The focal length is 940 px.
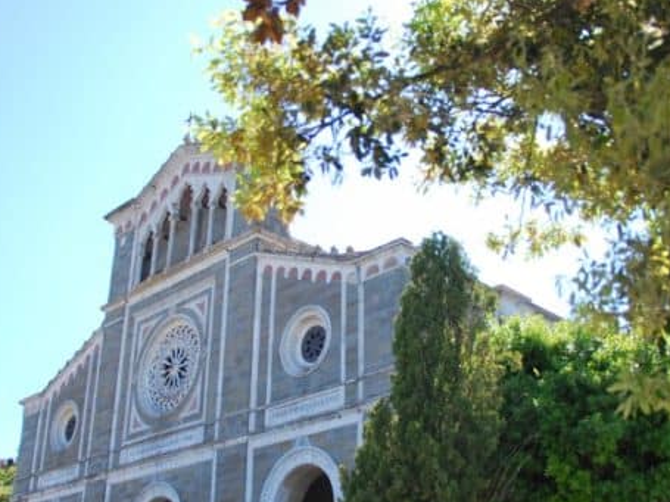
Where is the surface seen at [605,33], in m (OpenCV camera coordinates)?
(1.63, -1.31, 5.66)

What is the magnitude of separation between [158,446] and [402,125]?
19565 millimetres

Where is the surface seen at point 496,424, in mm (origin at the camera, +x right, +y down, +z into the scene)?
(2196, 2356, 12629)

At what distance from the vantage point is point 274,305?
2272 cm

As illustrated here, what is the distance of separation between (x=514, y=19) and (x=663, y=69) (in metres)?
2.28

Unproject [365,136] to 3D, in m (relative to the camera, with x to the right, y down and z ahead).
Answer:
(0.21, -0.79, 6.49)

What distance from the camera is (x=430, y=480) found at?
12.0m

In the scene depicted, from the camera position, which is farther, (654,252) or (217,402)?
(217,402)

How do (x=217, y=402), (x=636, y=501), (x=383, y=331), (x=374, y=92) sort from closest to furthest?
1. (x=374, y=92)
2. (x=636, y=501)
3. (x=383, y=331)
4. (x=217, y=402)

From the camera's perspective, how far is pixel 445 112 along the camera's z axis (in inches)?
271

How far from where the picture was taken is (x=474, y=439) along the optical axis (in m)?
12.3

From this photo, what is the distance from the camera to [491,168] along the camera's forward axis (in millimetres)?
7282

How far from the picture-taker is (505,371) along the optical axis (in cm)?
1452

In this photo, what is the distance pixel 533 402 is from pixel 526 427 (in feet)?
1.24

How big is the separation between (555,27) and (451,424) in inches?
287

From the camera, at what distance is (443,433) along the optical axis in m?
12.3

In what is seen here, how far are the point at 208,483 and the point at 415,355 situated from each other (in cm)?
1101

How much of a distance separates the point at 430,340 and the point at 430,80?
6866mm

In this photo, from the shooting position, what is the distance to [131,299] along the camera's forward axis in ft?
92.1

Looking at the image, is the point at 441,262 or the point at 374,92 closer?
the point at 374,92

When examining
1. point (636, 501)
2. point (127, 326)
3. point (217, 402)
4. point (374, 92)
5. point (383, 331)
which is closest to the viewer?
point (374, 92)

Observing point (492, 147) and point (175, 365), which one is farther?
point (175, 365)

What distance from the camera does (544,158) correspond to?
6.21 meters
